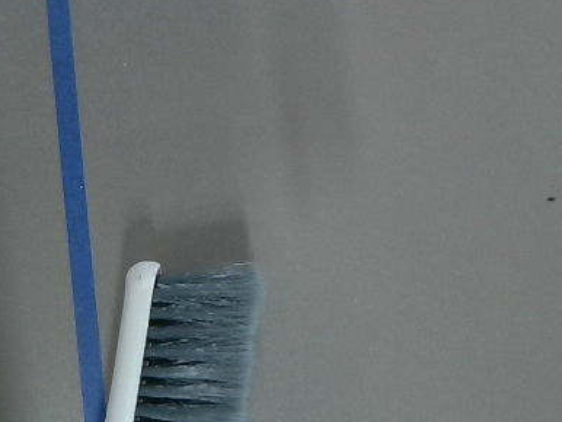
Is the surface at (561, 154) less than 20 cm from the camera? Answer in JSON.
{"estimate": false}

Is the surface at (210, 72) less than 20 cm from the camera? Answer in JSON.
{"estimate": false}

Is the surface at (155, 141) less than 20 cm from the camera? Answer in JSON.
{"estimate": false}

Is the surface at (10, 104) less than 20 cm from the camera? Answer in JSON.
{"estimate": false}

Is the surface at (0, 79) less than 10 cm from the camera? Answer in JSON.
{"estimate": false}

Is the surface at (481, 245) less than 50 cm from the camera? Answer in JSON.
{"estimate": true}

